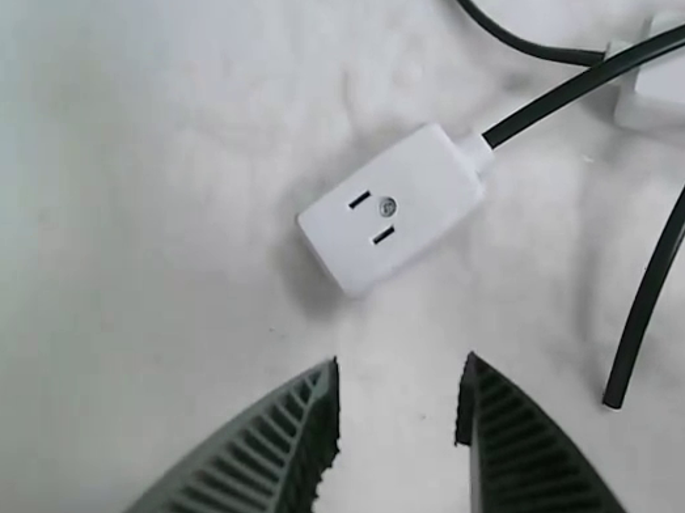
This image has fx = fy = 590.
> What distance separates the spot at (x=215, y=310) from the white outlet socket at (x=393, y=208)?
0.060 metres.
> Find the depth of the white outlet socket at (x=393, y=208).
0.143 metres.
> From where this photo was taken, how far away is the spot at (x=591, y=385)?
0.152 metres.
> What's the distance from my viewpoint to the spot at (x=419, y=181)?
0.142 metres.
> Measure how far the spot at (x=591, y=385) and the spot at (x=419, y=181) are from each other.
0.069 metres.
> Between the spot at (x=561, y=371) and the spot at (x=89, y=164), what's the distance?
0.142 metres.
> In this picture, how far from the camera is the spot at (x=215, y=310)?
0.167 metres.
